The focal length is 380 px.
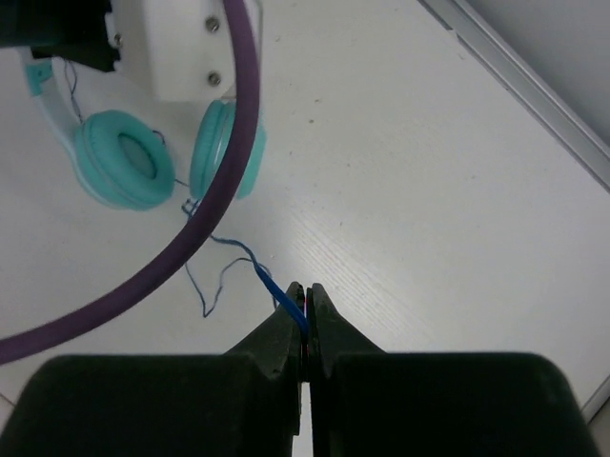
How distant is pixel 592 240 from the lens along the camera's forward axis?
0.503 m

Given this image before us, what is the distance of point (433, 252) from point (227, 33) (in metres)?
0.403

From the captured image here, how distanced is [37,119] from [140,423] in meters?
0.523

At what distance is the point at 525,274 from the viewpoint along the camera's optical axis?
0.495 metres

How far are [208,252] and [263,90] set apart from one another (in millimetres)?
208

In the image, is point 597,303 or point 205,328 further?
point 597,303

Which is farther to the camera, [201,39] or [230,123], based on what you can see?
[230,123]

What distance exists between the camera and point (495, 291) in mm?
492

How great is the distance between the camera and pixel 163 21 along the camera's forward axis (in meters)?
0.133

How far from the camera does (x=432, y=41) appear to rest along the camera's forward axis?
0.472 metres

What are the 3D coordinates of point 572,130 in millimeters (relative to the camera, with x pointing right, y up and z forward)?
(359, 137, 507)

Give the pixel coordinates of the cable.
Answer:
[272, 284]

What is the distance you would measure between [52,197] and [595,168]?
2.296 ft

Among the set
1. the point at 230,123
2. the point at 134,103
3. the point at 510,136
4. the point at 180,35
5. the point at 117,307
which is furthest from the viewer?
the point at 510,136

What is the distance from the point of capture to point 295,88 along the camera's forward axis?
0.458m

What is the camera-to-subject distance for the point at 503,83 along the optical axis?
493 mm

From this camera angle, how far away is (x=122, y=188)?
0.307m

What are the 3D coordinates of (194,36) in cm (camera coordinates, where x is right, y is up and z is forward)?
(-4.3, 7.3, 13.9)
